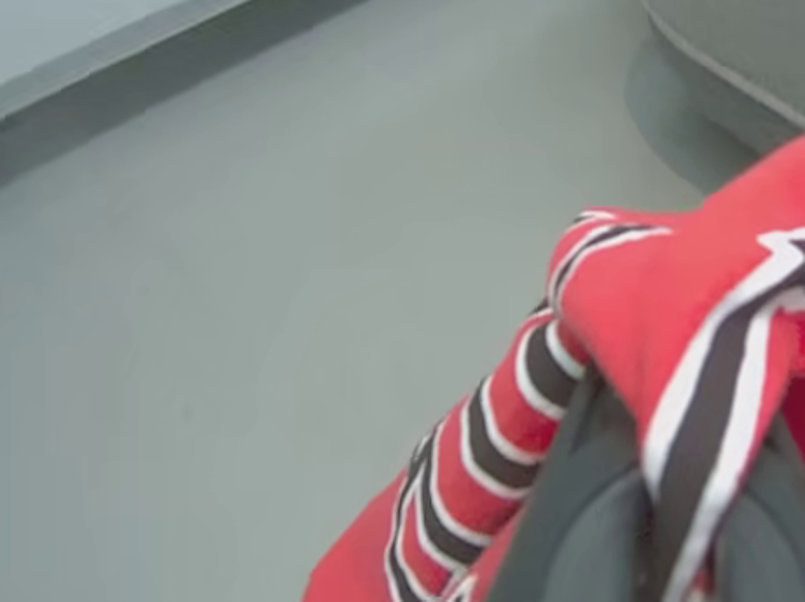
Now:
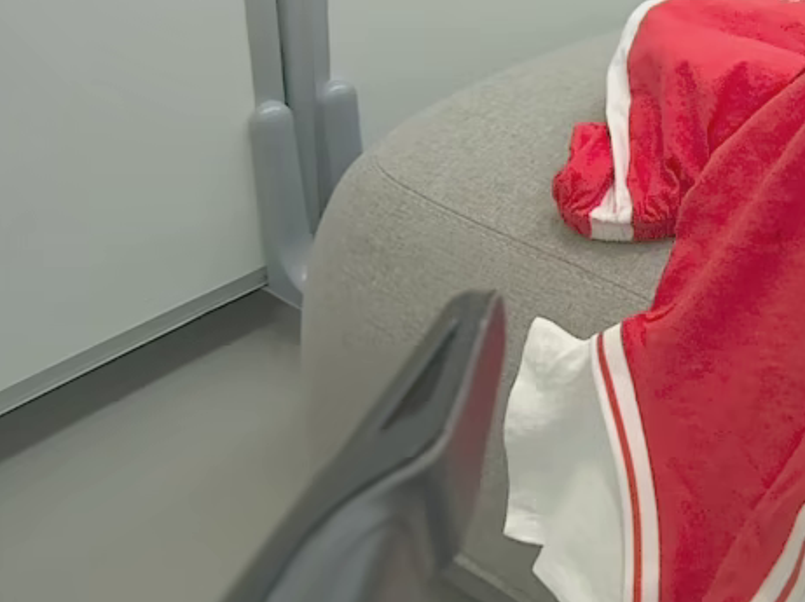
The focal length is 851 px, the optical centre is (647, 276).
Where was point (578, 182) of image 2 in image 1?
out of view
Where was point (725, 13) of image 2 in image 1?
out of view
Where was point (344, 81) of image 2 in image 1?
out of view
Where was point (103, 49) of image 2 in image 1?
out of view
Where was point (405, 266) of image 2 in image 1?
out of view
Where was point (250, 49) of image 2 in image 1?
out of view
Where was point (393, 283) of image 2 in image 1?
out of view
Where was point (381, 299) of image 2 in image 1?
out of view
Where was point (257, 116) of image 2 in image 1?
out of view
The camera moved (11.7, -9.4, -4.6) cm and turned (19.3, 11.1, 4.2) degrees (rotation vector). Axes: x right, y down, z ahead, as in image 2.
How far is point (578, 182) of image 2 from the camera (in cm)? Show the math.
Match in image 1: out of view, so can't triangulate
Depth ≈ 41.8 cm
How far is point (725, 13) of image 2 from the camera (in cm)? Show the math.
Match in image 1: out of view, so can't triangulate
Depth ≈ 46.7 cm
